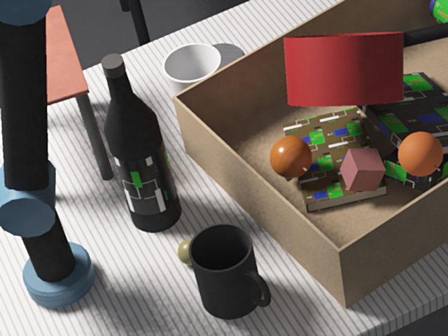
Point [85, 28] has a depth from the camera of 318 centimetres.
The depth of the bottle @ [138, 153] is 162 centimetres.
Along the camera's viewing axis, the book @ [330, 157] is 175 centimetres out.
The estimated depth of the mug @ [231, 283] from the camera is 155 centimetres.
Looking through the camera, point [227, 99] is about 182 centimetres away.
